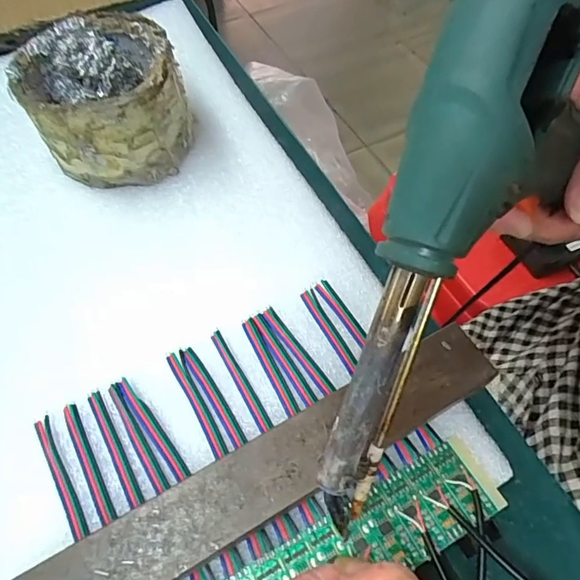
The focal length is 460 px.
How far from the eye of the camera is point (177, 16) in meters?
0.34

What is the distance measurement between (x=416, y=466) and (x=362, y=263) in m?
0.10

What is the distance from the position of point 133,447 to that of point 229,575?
6.7 centimetres

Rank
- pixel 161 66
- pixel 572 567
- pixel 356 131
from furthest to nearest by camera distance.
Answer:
pixel 356 131, pixel 161 66, pixel 572 567

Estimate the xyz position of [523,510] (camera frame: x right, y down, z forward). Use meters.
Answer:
(0.102, 0.096, 0.194)

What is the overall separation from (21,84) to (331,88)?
57.97 inches

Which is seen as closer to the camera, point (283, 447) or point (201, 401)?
point (283, 447)

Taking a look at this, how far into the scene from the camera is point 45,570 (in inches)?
6.44

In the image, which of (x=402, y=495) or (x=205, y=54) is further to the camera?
(x=205, y=54)

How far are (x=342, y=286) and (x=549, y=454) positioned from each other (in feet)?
0.47

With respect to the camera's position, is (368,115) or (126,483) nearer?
(126,483)

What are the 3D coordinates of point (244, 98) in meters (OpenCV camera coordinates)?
(-0.031, -0.130, 0.312)

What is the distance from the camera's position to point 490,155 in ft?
0.42

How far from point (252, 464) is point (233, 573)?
0.137 feet

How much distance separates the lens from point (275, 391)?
21.2 cm

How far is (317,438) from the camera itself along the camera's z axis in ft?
0.60

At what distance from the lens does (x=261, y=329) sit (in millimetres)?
227

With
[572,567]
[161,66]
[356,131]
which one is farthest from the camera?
[356,131]

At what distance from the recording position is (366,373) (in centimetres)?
15.4

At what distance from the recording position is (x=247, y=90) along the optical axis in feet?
1.05

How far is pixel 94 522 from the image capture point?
7.32 inches

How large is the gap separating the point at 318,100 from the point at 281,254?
52.5 cm

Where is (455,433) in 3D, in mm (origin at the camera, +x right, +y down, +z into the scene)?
(74, 64, 199)
